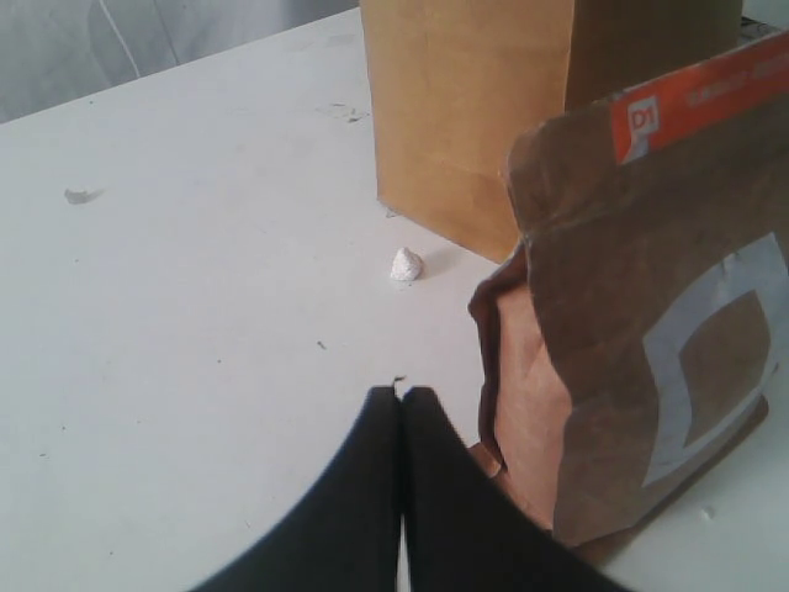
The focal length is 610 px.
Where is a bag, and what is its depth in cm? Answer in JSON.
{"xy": [634, 320], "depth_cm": 16.1}
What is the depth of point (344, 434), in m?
0.283
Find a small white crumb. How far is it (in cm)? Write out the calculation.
Location: (407, 265)
Endpoints: (392, 263), (423, 268)
Span in the image = sqrt((423 - 392)^2 + (268 - 263)^2) = 31 px
Real span: about 1.8 cm
Distance = focal length * real span / span in the image = 610 * 1.8 / 31 = 35.4 cm
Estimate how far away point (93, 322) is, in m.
0.371
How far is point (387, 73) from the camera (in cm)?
33.3
